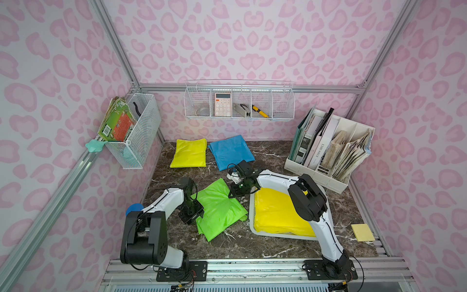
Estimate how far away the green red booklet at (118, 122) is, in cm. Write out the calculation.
True span ≈ 17.7 cm
Edges: (109, 141), (127, 103)
Span in pixels = √((127 − 109)² + (141 − 103)²) = 42 px
Focal length ≈ 180 px
Depth = focal length × true span / span in pixels = 180 × 17.7 / 42 = 75.9 cm
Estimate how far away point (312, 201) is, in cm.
58.6
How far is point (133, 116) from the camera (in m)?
0.828
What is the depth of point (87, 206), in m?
0.673
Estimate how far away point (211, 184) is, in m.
0.998
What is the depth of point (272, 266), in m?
0.767
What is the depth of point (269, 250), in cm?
80.3
